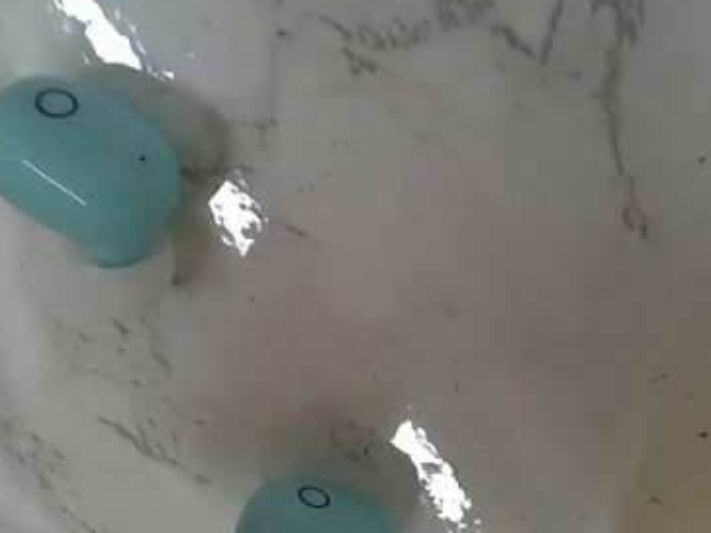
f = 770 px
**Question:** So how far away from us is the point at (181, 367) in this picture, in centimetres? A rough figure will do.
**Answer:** Roughly 10 centimetres from the viewpoint.

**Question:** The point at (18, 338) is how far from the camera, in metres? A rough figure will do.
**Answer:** Around 0.11 metres.

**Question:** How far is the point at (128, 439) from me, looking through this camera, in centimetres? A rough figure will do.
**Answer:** Around 11 centimetres.

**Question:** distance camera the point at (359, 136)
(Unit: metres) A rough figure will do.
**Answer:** About 0.08 metres.

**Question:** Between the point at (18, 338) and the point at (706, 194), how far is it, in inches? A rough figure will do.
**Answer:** About 3 inches apart.

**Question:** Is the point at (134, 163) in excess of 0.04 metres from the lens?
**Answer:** Yes.

